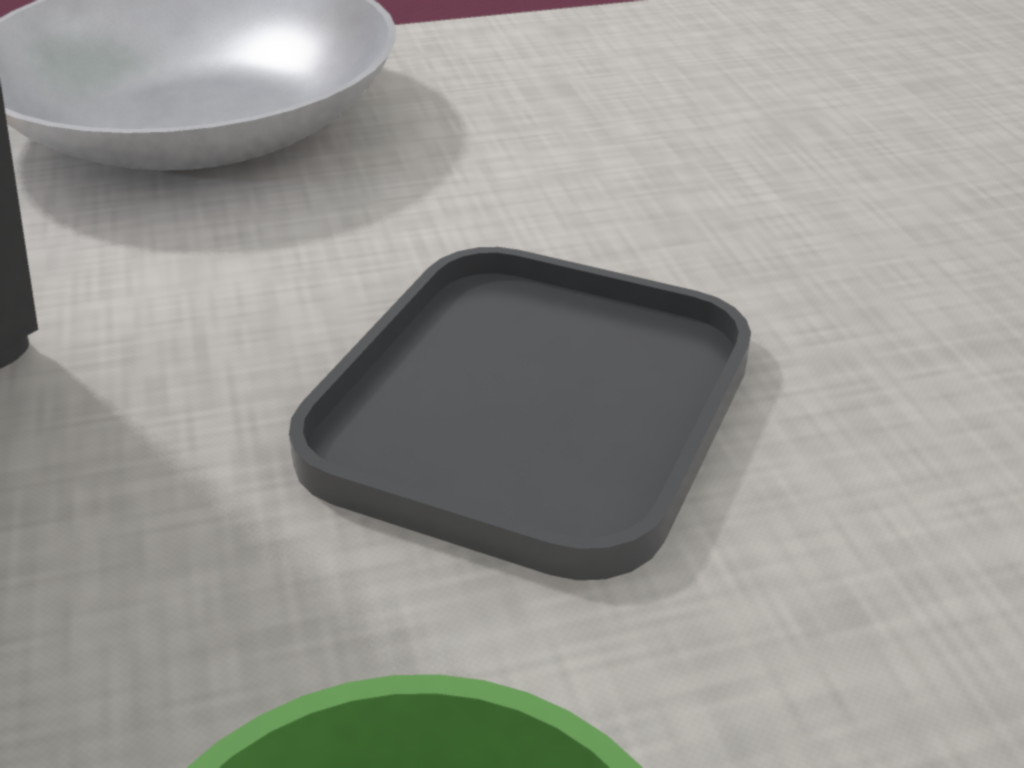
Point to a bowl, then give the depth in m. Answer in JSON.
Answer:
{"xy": [186, 75], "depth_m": 0.537}

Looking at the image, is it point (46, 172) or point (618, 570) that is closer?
point (618, 570)

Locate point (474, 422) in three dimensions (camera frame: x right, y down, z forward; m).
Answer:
(-0.011, 0.011, 0.343)

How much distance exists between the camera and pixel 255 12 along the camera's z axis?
1.803 feet

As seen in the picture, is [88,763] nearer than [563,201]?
Yes

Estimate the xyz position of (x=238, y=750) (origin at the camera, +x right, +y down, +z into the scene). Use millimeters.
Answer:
(-33, 44, 143)

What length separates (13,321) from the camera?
0.36m

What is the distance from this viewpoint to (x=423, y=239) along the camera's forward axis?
43.1cm

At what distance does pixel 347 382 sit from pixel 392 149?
0.17 meters

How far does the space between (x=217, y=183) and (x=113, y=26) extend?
0.13 meters

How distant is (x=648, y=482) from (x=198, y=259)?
0.623 feet

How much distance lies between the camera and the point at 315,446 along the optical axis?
335 millimetres

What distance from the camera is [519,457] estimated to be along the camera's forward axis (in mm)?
331

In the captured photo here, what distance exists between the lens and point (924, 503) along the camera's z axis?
0.32m

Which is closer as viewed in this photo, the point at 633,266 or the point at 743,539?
the point at 743,539

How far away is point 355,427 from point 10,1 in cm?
319.0

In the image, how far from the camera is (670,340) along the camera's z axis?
37.6 centimetres

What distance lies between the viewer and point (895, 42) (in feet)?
1.91
